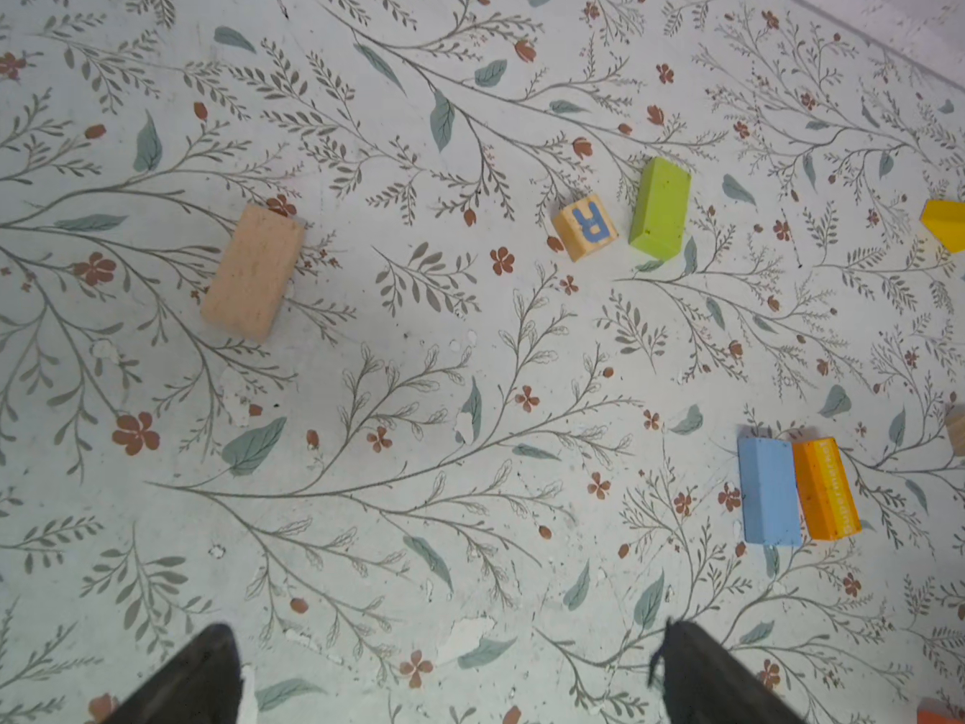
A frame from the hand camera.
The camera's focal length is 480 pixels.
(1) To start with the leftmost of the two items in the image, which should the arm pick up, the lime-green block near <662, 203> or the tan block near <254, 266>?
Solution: the tan block
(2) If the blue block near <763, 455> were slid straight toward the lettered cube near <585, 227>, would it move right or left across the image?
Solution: left
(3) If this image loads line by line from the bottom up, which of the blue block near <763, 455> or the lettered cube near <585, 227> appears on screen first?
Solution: the blue block
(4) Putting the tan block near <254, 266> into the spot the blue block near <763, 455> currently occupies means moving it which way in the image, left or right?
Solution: right
